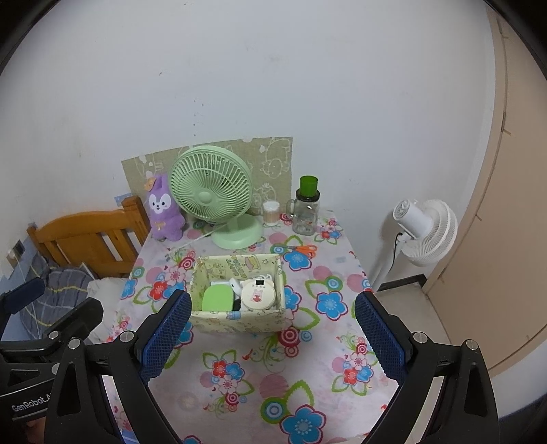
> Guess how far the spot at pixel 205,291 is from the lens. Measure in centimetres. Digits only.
47.7
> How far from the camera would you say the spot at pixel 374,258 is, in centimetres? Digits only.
103.9
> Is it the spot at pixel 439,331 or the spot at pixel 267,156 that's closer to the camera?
spot at pixel 267,156
